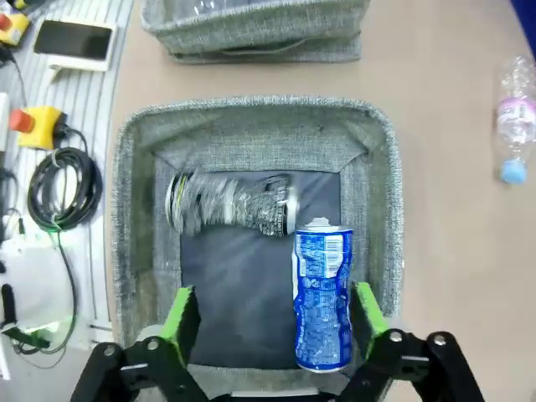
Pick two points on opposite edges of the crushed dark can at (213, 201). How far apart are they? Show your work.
Physical size ≈ 13.1 cm
Edge pixels: (165, 201), (298, 203)
Apparent size = √((298 − 165)² + (203 − 201)²) = 133 px
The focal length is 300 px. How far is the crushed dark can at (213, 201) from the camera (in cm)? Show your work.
Distance from the camera = focal length × physical size ÷ apparent size = 300 × 13.1 ÷ 133 = 29.5 cm
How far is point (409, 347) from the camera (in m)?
0.088
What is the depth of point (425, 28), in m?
0.299
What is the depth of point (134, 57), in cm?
31.7
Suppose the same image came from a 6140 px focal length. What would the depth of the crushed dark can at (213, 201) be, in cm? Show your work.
Distance from the camera = focal length × physical size ÷ apparent size = 6140 × 13.1 ÷ 133 = 604.8 cm
